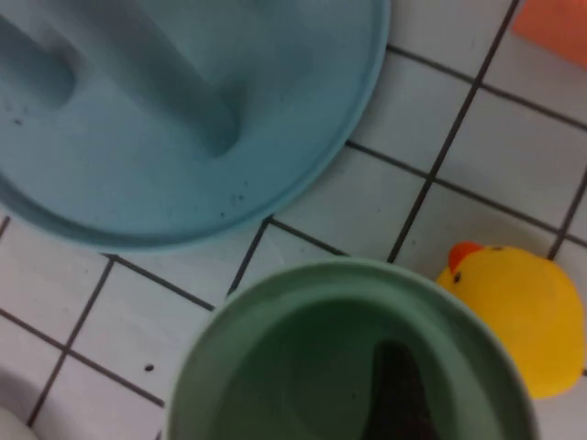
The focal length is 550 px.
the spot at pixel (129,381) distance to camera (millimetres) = 219
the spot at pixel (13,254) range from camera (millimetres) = 232
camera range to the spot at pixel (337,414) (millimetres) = 201
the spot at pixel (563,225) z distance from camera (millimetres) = 205
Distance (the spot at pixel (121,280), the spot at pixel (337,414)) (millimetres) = 100
